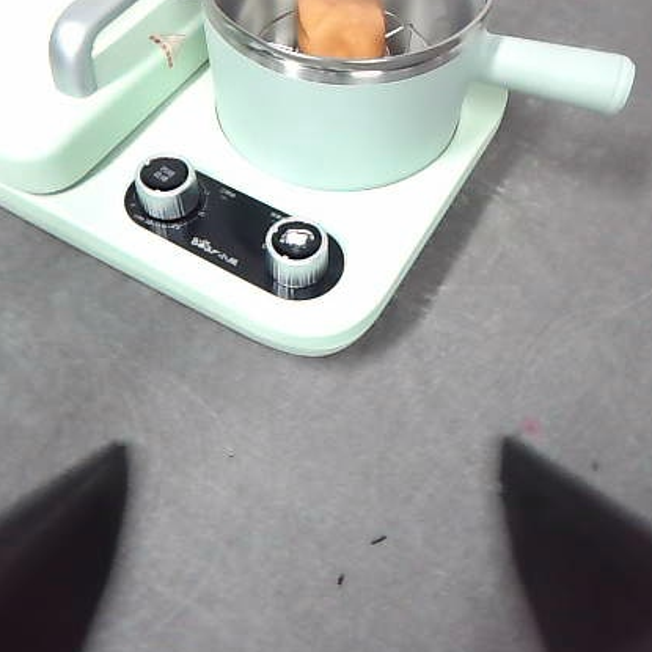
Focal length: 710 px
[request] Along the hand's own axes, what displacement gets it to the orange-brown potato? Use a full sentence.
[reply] Go 1.6 centimetres to the right, 7.6 centimetres up and 30.3 centimetres forward.
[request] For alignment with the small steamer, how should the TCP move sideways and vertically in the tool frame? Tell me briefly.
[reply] Shift it 1.4 centimetres to the right and 2.5 centimetres up.
